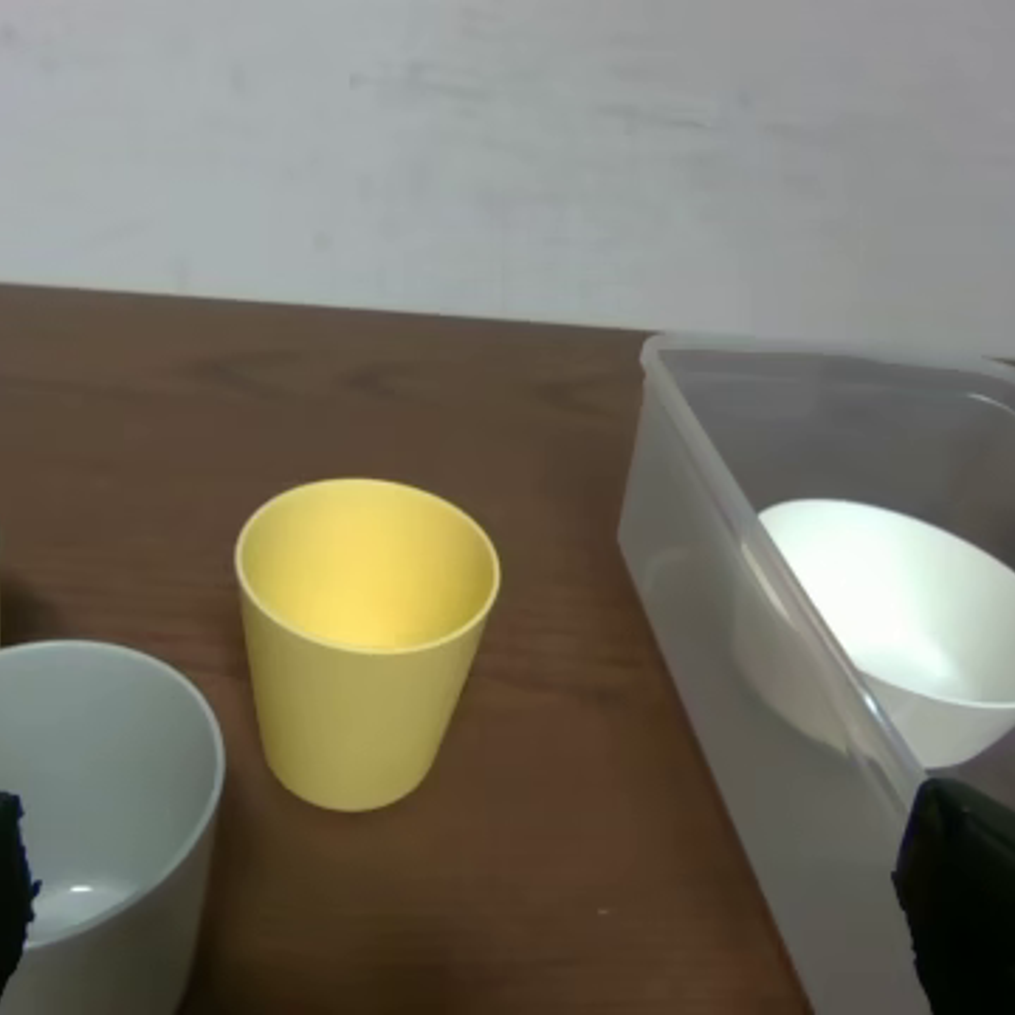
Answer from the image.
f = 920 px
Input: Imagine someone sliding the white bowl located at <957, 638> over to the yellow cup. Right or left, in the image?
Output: Left.
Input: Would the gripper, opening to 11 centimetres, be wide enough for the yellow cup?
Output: Yes.
